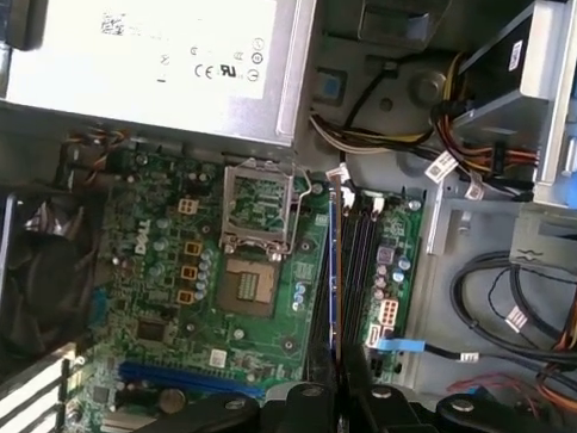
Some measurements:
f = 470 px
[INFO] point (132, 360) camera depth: 36 cm
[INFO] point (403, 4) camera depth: 20 cm
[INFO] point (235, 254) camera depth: 35 cm
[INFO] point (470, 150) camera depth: 31 cm
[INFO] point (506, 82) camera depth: 21 cm
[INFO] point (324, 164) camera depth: 35 cm
